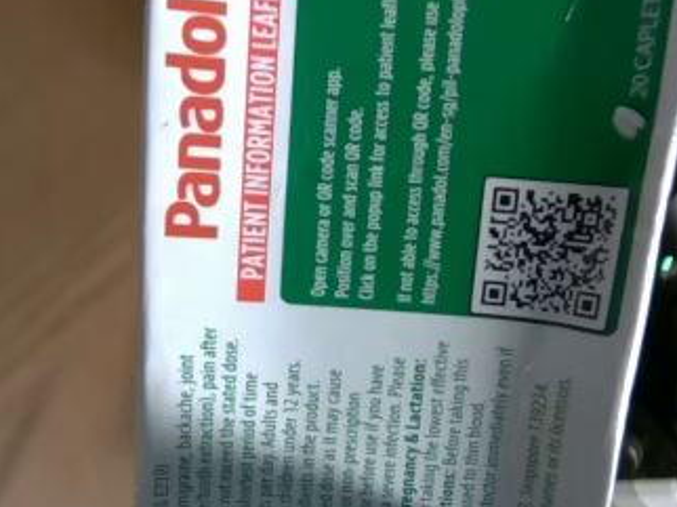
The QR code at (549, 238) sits 6.3 cm from the camera.
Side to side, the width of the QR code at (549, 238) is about 1.3 cm.
